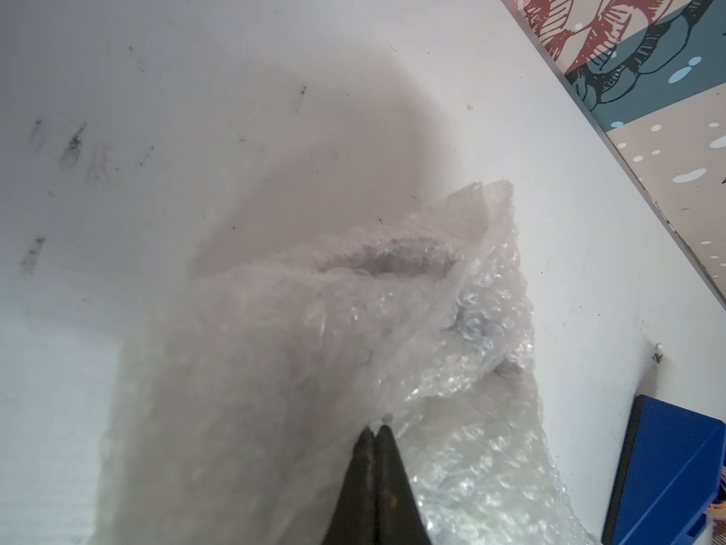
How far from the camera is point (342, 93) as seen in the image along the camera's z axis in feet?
0.511

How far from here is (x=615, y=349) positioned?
30.7 cm

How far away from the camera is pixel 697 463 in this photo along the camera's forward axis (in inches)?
10.84

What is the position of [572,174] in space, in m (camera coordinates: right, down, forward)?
(0.183, -0.080, 0.258)

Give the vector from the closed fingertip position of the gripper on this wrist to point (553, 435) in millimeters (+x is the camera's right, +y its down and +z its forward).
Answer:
(160, 81, 161)

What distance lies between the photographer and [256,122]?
0.451ft

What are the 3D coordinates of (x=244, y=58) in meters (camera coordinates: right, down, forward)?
(-0.052, -0.088, 0.134)

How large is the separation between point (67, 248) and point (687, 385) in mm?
648

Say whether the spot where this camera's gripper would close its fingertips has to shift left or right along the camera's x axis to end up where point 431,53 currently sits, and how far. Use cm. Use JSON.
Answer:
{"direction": "right", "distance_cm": 3.8}

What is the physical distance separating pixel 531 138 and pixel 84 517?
314 millimetres

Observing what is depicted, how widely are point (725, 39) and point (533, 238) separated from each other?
0.203m

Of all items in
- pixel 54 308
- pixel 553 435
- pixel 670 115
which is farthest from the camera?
pixel 670 115

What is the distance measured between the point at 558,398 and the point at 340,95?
0.912ft

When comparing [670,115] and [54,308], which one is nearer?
[54,308]

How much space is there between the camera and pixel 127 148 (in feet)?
0.384

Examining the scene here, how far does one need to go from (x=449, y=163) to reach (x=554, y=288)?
5.64 inches

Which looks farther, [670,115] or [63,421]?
[670,115]

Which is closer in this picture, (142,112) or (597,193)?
(142,112)

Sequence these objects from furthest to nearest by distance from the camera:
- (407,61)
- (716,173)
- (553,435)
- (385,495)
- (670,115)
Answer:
1. (716,173)
2. (670,115)
3. (553,435)
4. (407,61)
5. (385,495)

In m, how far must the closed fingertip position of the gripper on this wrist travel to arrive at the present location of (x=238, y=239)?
0.093

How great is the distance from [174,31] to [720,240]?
655 mm

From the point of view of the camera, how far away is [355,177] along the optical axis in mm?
160

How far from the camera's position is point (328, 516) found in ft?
0.318

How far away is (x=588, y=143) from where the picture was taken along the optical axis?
0.269 m

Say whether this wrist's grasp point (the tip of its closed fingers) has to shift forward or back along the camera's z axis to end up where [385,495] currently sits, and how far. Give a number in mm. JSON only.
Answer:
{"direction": "back", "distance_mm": 29}

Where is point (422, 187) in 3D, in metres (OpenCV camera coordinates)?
(0.036, -0.048, 0.181)

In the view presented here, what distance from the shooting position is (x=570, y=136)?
0.838ft
